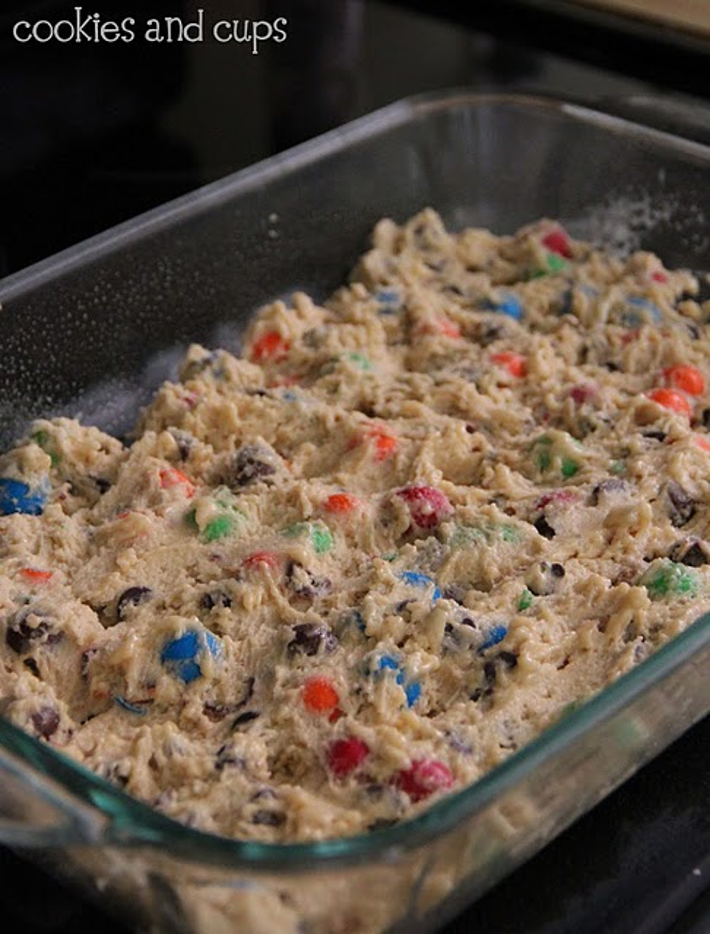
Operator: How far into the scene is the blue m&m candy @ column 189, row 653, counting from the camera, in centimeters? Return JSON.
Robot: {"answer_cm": 52.0}
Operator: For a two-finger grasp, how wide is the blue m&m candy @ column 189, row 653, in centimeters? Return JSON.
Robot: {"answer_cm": 1.2}
